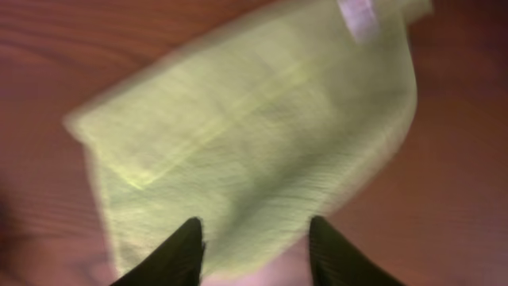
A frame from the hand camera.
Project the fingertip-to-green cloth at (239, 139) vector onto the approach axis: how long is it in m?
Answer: 0.149
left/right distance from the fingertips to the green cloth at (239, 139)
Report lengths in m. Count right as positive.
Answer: -0.012
